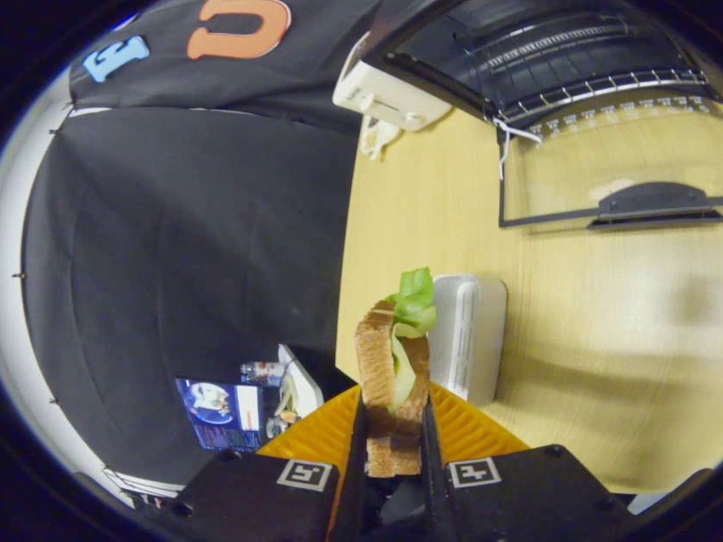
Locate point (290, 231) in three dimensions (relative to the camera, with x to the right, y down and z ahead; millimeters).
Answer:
(-257, -162, 979)

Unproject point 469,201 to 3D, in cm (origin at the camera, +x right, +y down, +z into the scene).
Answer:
(13.3, -10.2, 32.2)

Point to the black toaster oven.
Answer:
[526,42]

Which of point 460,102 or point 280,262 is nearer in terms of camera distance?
point 460,102

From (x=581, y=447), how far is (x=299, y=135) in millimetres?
1121

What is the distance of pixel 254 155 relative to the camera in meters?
0.847

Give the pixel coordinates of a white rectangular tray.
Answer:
[469,333]

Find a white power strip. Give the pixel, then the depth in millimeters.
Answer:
(391, 99), 291 millimeters

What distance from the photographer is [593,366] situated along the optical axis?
0.159 m

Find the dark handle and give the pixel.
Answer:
[652,202]

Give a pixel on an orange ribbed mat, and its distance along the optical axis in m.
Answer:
(465, 432), 0.081 m

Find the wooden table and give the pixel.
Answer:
(612,324)

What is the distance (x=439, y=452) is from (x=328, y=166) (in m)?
1.020

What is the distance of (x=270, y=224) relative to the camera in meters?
0.949

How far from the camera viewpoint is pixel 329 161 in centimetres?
93.8

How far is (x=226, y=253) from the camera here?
0.916m

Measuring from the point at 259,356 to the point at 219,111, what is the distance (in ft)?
3.525

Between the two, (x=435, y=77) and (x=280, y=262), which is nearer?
(x=435, y=77)

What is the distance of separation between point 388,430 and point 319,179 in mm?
980

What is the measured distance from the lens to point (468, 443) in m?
0.074

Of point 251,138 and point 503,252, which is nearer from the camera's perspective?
point 503,252

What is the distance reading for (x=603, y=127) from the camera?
0.147m

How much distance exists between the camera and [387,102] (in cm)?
29.7
